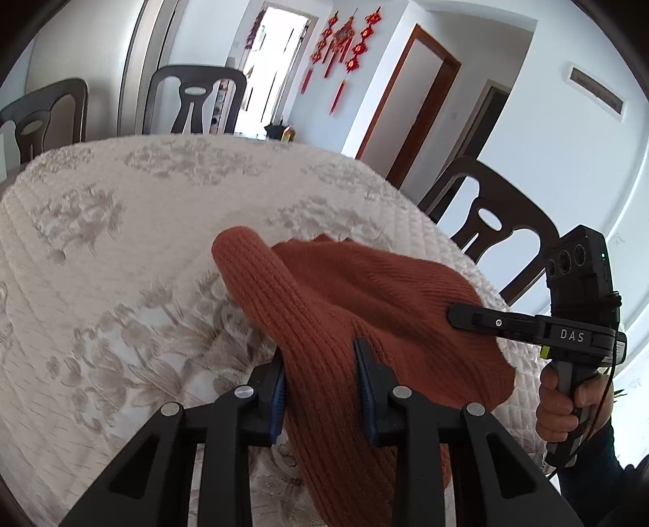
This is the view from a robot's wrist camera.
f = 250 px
**Question:** The surface at column 369, row 391 or the rust-red knitted sweater seen at column 365, row 307: which one is nearer the camera? Tell me briefly.
**Answer:** The surface at column 369, row 391 is closer.

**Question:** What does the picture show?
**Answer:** A rust-red knitted garment lies on a table with a floral quilted cover, with two black grippers near it and dark chairs around the table.

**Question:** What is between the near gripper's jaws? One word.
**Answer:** Sweater

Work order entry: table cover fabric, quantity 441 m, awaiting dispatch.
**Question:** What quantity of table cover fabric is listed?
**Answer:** 441 m

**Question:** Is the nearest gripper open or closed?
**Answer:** It is open.

**Question:** How far away from the viewer does the surface at column 364, row 168 sit, in cm? Answer in a sentence.
**Answer:** The camera is 57.9 cm from the surface at column 364, row 168.

**Question:** what depth is the desk seen at column 121, row 251 at
(in cm) Tell me briefly.
**Answer:** Depth: 17.3 cm.

**Question:** distance from camera to the surface at column 317, row 180, in cm? Tell me briefly.
**Answer:** Maybe 41.7 cm.

